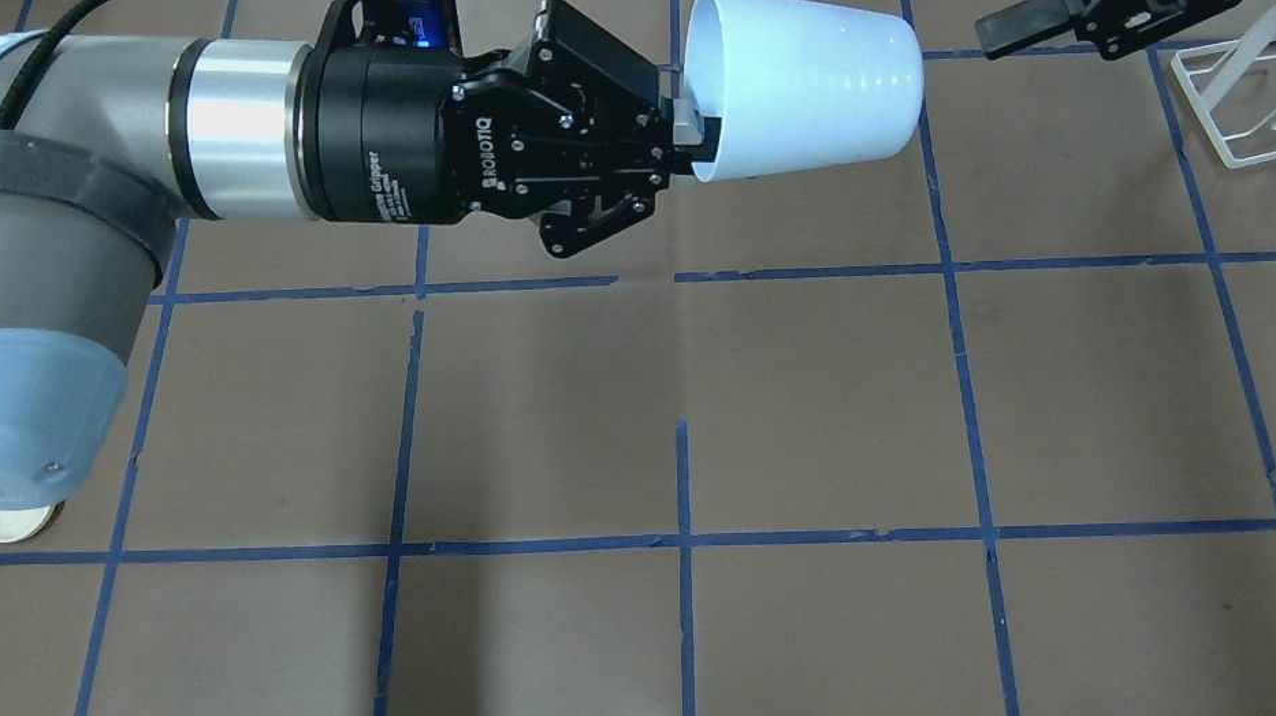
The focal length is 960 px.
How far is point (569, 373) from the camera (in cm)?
85.6
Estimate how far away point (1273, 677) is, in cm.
72.1
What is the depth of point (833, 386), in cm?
83.5
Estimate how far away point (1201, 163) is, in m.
0.904
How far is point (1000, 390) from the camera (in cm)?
82.7
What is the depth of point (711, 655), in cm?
74.5
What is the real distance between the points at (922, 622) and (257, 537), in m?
0.549
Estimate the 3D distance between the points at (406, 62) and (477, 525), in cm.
50.8
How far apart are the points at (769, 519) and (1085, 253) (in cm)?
38.2
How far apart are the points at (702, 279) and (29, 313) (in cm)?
61.3
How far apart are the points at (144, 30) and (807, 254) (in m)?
0.765
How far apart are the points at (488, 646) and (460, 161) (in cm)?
49.3
